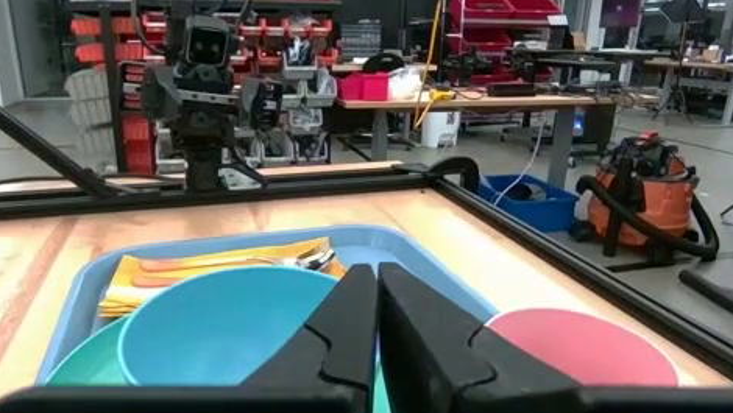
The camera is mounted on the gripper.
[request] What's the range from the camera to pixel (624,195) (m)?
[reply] 2.513 m
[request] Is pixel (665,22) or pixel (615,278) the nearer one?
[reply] pixel (615,278)
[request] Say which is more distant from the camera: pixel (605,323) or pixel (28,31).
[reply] pixel (28,31)
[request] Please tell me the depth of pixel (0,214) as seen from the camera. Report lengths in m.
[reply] 0.634 m
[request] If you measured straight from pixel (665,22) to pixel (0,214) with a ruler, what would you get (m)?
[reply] 5.507 m
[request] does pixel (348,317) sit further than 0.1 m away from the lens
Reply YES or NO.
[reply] NO
